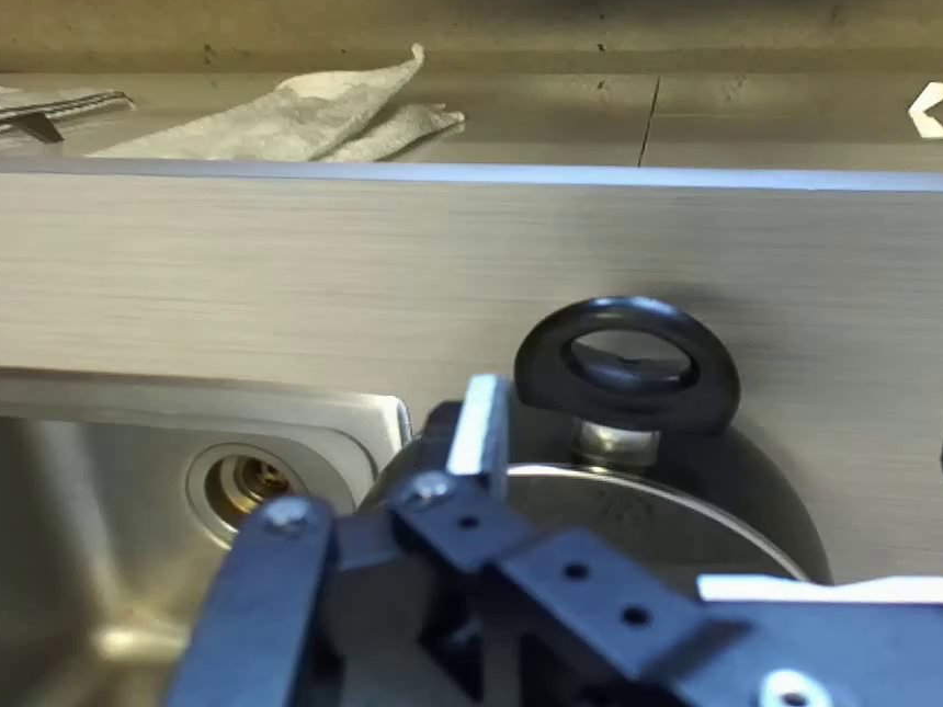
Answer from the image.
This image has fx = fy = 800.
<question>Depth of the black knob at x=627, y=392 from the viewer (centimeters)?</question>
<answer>The distance between the lens and the black knob at x=627, y=392 is 28.5 cm.</answer>
